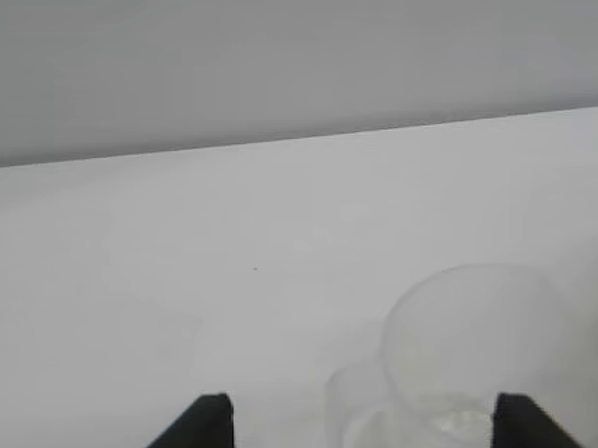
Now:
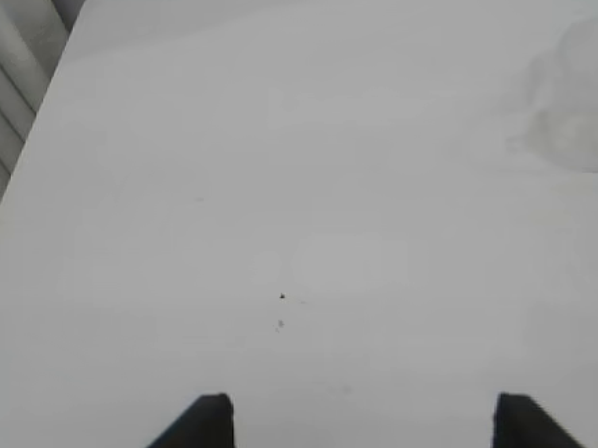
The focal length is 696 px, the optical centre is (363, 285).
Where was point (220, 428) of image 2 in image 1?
on the gripper
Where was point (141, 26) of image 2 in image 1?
out of view
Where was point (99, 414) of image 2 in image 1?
out of view
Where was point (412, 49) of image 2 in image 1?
[152, 325]
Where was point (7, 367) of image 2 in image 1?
out of view
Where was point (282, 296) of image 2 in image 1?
out of view
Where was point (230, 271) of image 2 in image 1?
out of view
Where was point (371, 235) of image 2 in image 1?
out of view
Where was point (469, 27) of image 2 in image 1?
[253, 277]
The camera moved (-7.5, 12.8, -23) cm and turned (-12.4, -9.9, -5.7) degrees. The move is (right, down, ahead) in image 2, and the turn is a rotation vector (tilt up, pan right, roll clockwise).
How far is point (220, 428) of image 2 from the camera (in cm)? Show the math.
In image 1: it moves with the camera, so can't triangulate
Depth by eye ≈ 11.1 cm
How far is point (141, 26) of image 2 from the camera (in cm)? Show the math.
In image 1: out of view, so can't triangulate
Depth by eye ≈ 58.1 cm
